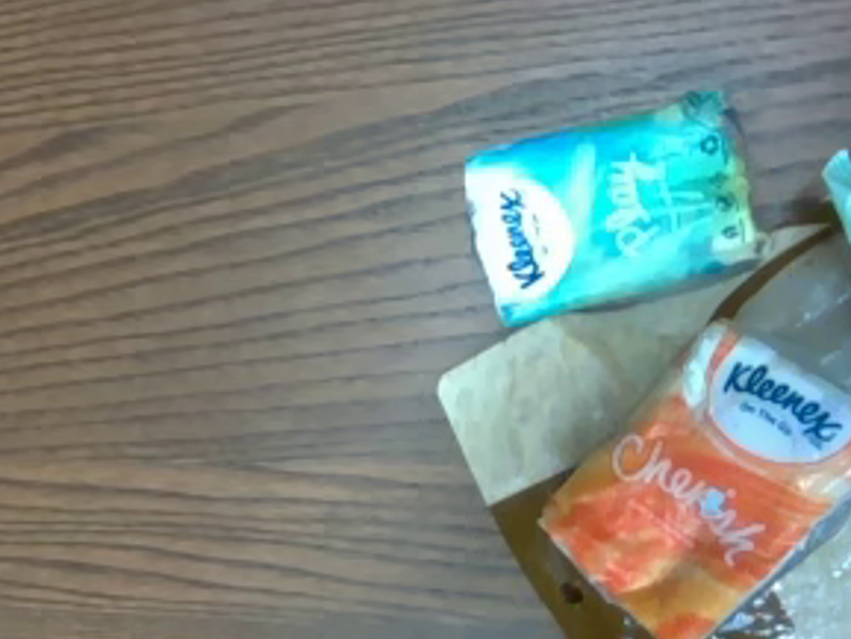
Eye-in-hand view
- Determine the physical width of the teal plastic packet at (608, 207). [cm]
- 4.9 cm
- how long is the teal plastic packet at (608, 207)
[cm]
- 7.2 cm
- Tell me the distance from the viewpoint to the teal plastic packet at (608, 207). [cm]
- 26.2 cm
